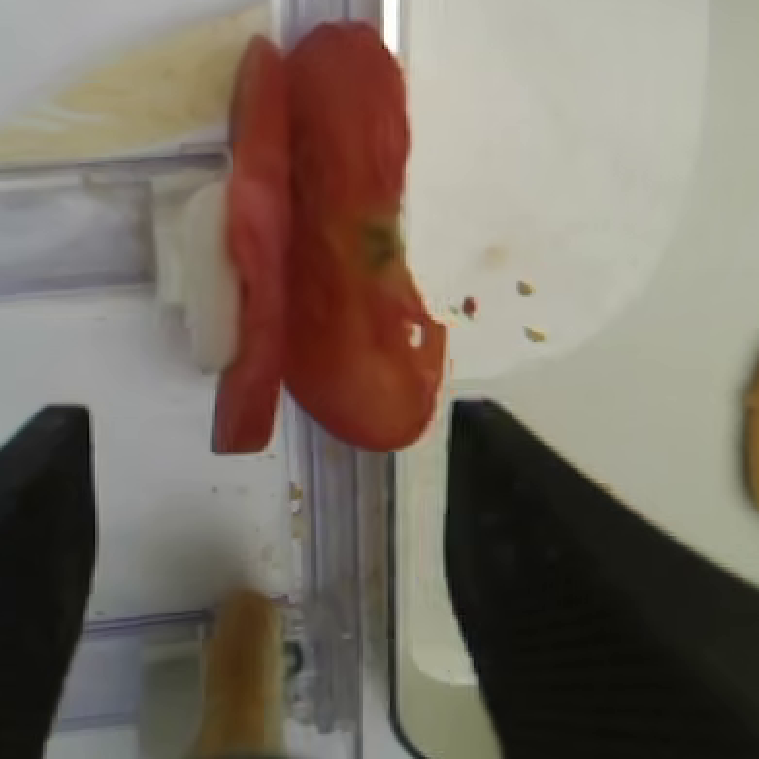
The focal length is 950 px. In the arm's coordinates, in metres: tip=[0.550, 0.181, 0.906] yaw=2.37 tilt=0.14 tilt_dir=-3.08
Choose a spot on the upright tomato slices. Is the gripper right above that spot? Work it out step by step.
Upright tomato slices: pixel (327, 296)
Going straight down, the gripper lands at: (232, 293)
Offset right in the picture ~ 0.020 m
Offset up in the picture ~ -0.003 m
Picture right, in the arm's axes = (cos(yaw), sin(yaw)) = (cos(2.37), sin(2.37)) = (-0.717, 0.697)
Picture up, in the arm's axes = (-sin(yaw), cos(yaw)) = (-0.697, -0.717)
Move = offset right * picture right + offset up * picture up = 0.020 * (-0.717, 0.697) + (-0.003) * (-0.697, -0.717) = (-0.012, 0.016) m
New position = tip + move = (0.550, 0.181) + (-0.012, 0.016) = (0.538, 0.197) m
Length of the move = sqrt((-0.012)**2 + 0.016**2) = 0.02000 m
Lined up (within 0.02 m)? 0.02000 >= 0.02, so no
